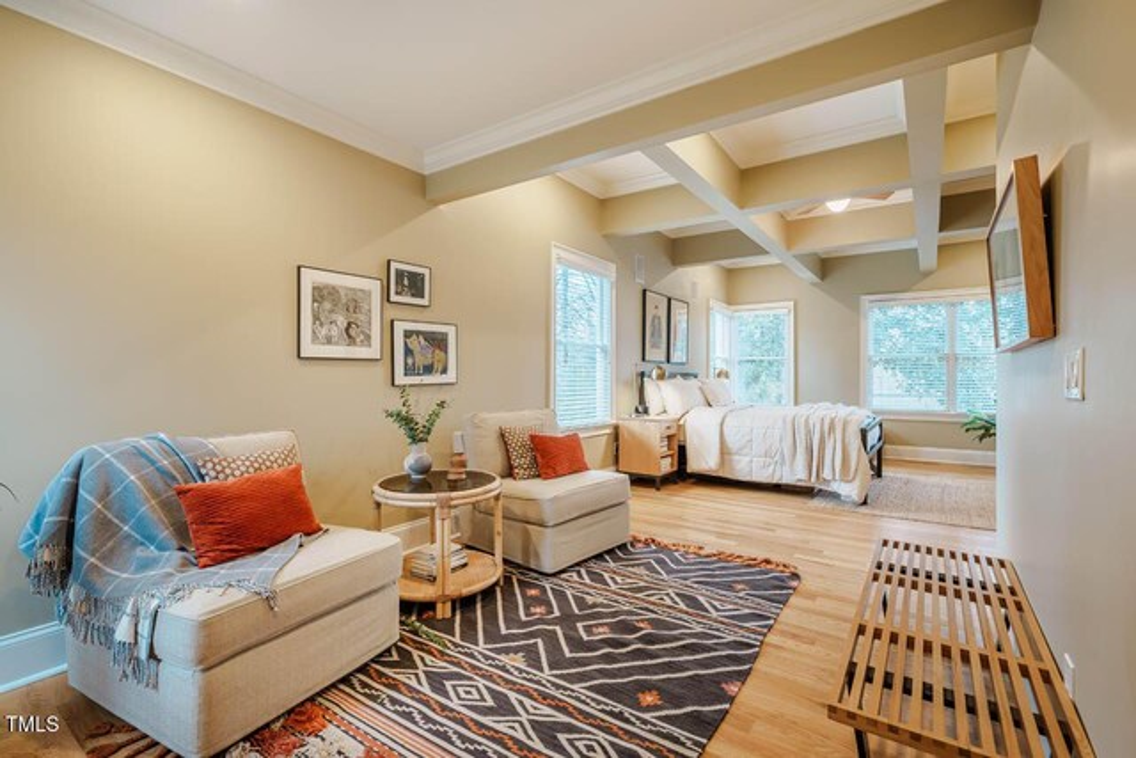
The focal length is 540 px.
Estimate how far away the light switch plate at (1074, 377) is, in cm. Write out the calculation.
Endpoints: (1076, 349), (1076, 401)
Actual size: about 13.0 cm
Apparent size = 401 - 349 = 52 px
Distance from the camera = focal length * actual size / apparent size = 540 * 13.0 / 52 = 135.0 cm
